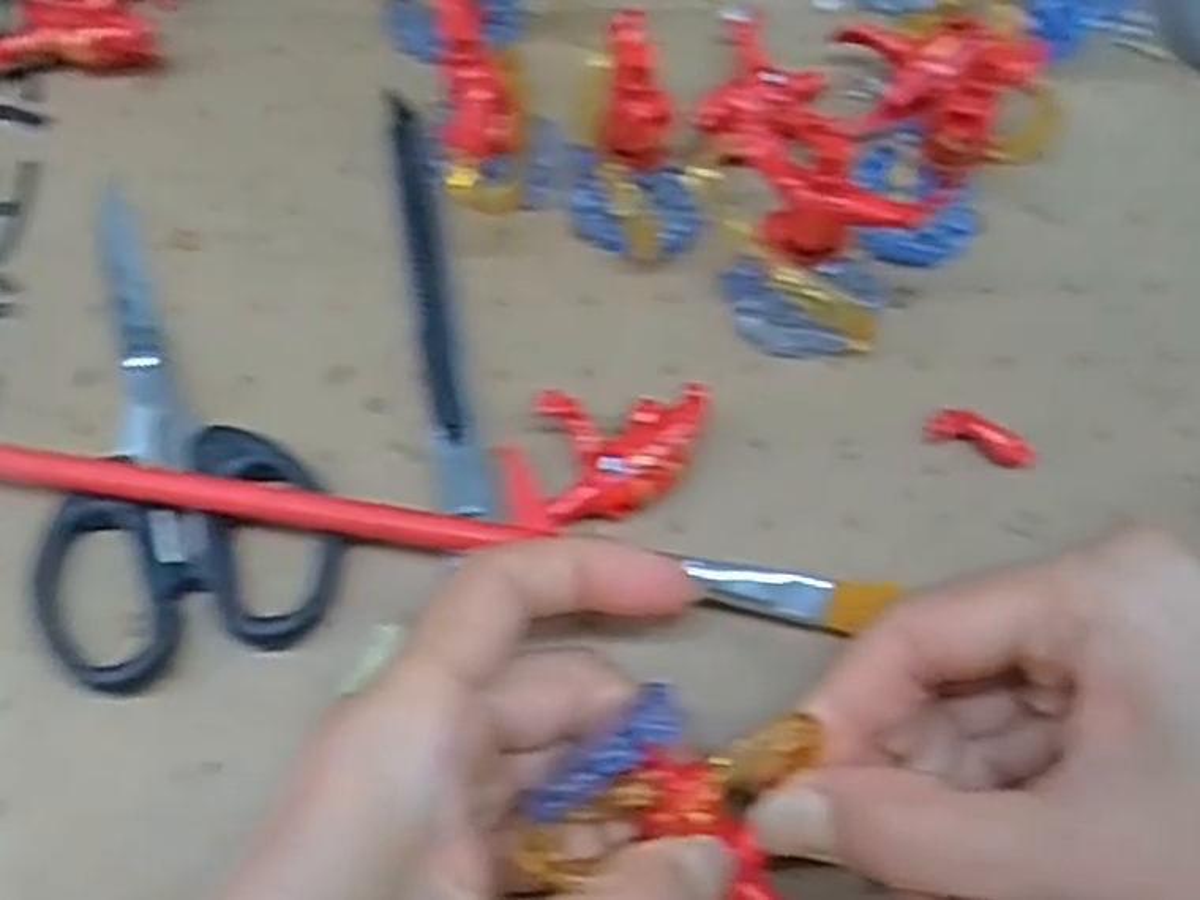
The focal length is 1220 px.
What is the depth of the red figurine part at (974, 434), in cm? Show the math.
Endpoints: (927, 419), (1035, 458)
Actual span ~ 2.6 cm
Span in the image = sqrt((1035 - 927)**2 + (458 - 419)**2) = 115 px
Depth = focal length * actual span / span in the image = 1220 * 2.6 / 115 = 27.6 cm
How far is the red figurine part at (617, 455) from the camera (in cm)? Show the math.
Endpoints: (496, 454), (695, 445)
Actual span ~ 4.5 cm
Span in the image = sqrt((695 - 496)**2 + (454 - 445)**2) = 199 px
Depth = focal length * actual span / span in the image = 1220 * 4.5 / 199 = 27.6 cm
